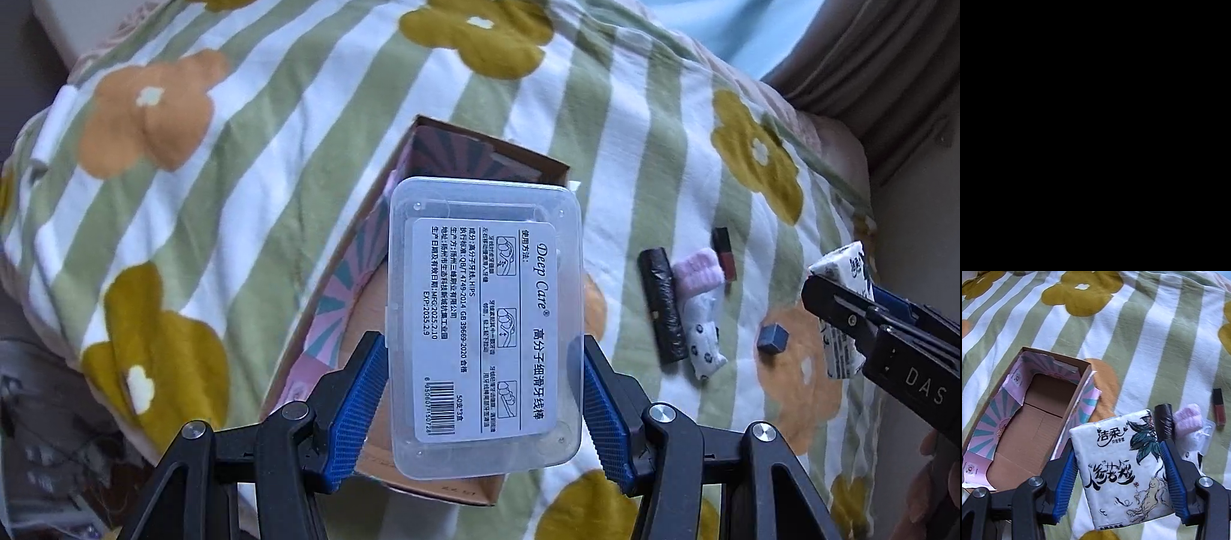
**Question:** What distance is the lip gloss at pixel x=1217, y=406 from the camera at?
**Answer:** 37.5cm

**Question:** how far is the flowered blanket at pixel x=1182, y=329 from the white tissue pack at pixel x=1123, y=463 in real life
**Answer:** 45.2cm

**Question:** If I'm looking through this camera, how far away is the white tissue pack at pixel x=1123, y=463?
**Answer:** 9.5cm

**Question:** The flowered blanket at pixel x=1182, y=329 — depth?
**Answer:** 43.3cm

